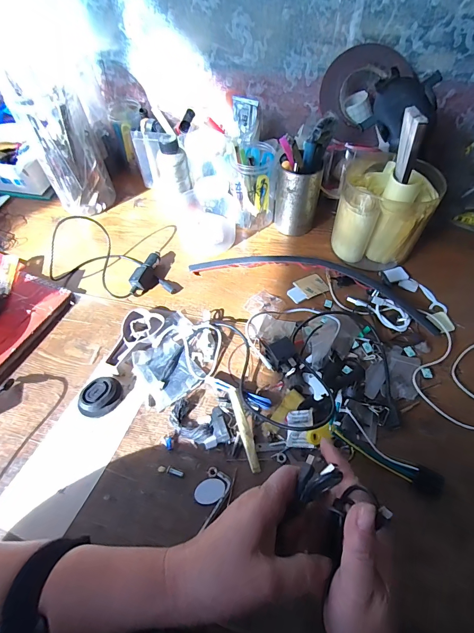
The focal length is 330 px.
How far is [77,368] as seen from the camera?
0.43m

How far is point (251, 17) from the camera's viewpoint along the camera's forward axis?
0.51 meters

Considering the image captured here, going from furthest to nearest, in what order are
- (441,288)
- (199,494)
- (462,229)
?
(462,229), (441,288), (199,494)

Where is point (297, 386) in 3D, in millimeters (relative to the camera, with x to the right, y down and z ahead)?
(70, 81, 388)

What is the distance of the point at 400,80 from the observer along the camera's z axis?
0.44 metres

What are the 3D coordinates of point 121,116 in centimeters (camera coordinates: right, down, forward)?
(-21.1, -36.4, 60.9)

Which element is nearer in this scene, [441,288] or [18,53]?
[441,288]

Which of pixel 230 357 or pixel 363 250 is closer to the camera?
pixel 230 357

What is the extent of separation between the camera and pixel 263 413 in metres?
0.39

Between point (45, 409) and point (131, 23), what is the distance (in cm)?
59.6

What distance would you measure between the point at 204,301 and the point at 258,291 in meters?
0.08

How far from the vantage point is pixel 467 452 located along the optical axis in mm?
347

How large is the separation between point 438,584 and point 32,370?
481mm

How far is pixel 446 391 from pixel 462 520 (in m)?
0.14

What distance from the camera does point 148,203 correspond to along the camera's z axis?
625 millimetres

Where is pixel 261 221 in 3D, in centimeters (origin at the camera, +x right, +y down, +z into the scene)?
(4.1, -16.2, 56.9)

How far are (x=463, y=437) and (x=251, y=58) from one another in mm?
615

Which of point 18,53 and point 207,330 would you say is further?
point 18,53

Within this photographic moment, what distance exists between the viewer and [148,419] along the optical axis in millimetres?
386

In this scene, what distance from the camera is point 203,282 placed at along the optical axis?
0.51m

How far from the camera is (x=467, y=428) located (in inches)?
14.20

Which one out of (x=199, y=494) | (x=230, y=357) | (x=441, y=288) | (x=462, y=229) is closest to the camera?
(x=199, y=494)

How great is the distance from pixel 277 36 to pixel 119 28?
25.6 cm
